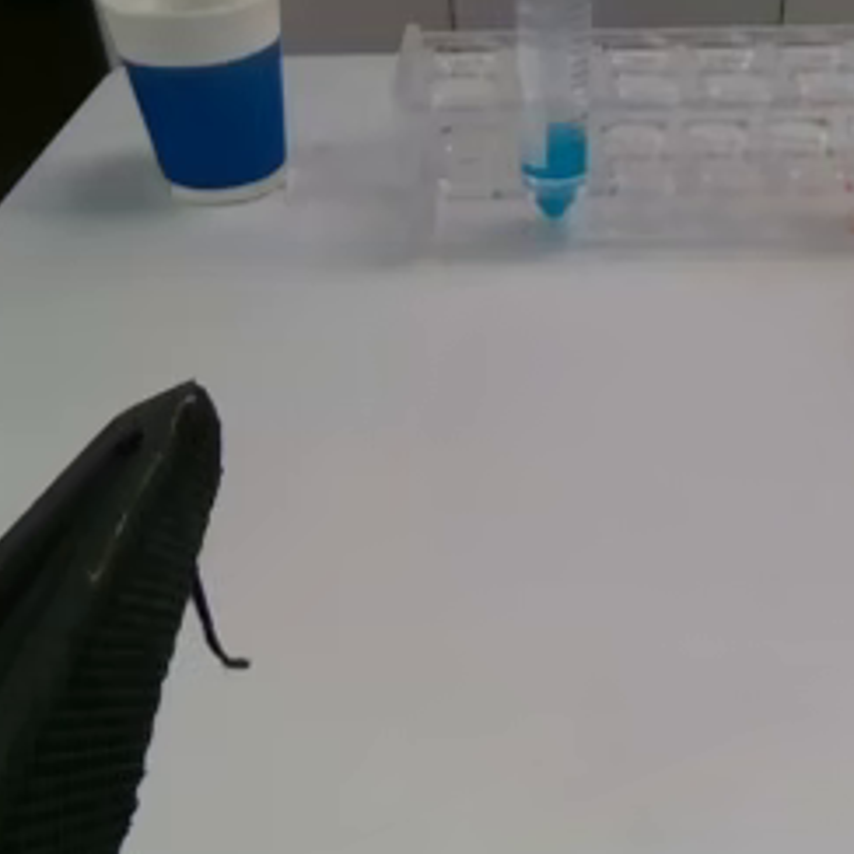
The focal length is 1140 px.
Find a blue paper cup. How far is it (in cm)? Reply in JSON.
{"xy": [194, 12], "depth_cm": 46.1}
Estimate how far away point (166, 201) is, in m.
0.529
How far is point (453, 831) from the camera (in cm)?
27.8
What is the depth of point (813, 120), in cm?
46.0
